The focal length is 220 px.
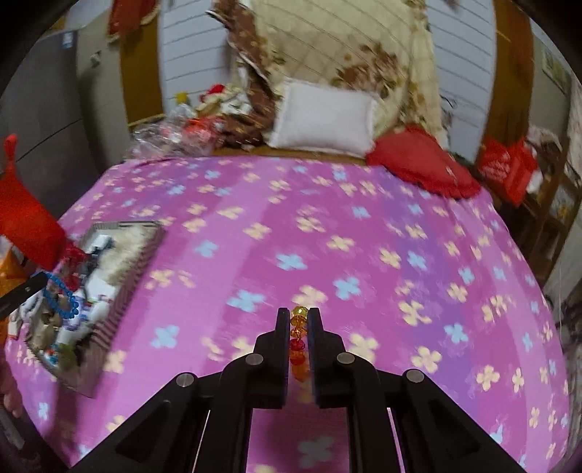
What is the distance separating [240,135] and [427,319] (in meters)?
0.858

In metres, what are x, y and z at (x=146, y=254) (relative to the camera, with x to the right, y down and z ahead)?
(-0.252, -0.005, 0.327)

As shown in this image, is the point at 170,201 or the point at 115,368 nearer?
the point at 115,368

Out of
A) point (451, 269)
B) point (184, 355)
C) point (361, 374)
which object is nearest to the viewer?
point (361, 374)

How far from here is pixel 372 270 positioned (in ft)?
1.115

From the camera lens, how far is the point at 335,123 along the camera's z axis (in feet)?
2.488

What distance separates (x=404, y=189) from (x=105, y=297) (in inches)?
28.70

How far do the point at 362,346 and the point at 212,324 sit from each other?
0.628ft

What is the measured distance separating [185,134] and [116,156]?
997mm

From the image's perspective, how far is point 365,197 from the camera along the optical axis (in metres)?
0.494

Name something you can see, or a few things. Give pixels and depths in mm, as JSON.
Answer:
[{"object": "white pillow", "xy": [323, 120], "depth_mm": 762}, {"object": "red cushion", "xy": [422, 164], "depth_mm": 579}, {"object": "pink flowered bedspread", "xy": [327, 237], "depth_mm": 392}, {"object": "tray", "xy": [123, 287], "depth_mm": 267}]

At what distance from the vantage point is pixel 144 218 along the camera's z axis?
43.2cm

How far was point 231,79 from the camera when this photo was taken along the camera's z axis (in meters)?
0.778

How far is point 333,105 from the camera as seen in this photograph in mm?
767

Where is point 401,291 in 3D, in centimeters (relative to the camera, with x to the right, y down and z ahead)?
(16.5, 5.2, 31.1)

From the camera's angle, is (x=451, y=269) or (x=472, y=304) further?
(x=451, y=269)

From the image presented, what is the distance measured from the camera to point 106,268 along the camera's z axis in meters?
0.288

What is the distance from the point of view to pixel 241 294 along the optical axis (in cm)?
30.4
